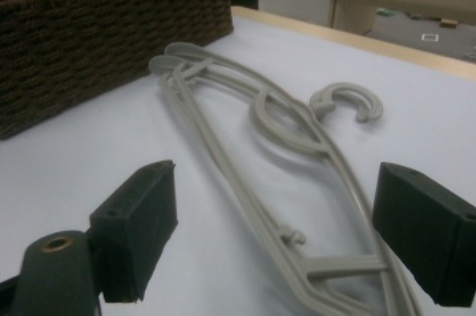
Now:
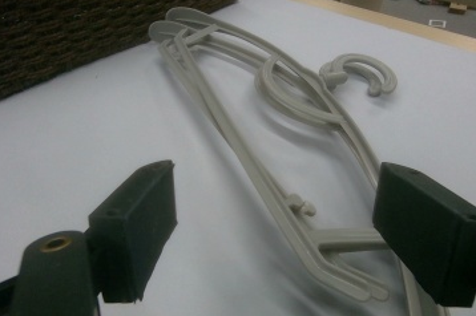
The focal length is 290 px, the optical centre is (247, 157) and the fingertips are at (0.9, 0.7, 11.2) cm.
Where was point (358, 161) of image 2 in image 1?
[346, 188]
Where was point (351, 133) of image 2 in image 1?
[339, 162]
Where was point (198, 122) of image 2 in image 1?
[196, 153]
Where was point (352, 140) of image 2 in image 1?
[340, 168]
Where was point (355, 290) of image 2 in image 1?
out of view
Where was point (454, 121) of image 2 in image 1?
[439, 144]
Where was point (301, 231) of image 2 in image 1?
[290, 261]
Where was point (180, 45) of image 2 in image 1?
[178, 79]
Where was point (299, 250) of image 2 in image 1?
[289, 279]
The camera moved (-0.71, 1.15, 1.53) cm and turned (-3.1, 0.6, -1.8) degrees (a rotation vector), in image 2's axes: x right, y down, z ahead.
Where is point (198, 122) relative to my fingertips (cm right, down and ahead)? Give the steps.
In image 1: (196, 153)
Lens distortion: small
Without the rotation = (196, 153) rotated by (3.1, -0.6, 1.8) degrees = (193, 136)
Disparity in y = 136 - 122 = 14 px
Pixels from centre = 136 - 157 = -21 px
Depth = (focal length * move down - pixels from centre * move ahead) / disparity = (290 * 1.15 - (-21) * 1.53) / 14 = (333.5 - (-32.13)) / 14 = 365.63 / 14 = 26.1 cm
Right of the camera = (x - centre x) * depth / focal length = (198 - 247) * 26.1 / 290 = -4.4 cm
Down from the camera = (y - centre y) * depth / focal length = (122 - 157) * 26.1 / 290 = -3.1 cm
Offset = (right, down, depth) - fingertips = (-4.4, -3.1, 26.1) - (0.9, 0.7, 11.2) = (-5.3, -3.8, 14.9) cm
Would the fingertips close on that exact spot? no
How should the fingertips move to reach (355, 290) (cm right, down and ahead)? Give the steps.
In image 1: out of view, so can't triangulate
Depth by eye ≈ 12.8 cm
Right of the camera = (x - centre x) * depth / focal length = (355 - 247) * 12.8 / 290 = 4.8 cm
Down from the camera = (y - centre y) * depth / focal length = (290 - 157) * 12.8 / 290 = 5.9 cm
Offset = (right, down, depth) - fingertips = (4.8, 5.9, 12.8) - (0.9, 0.7, 11.2) = (3.9, 5.2, 1.6) cm
Would the fingertips close on that exact spot? no
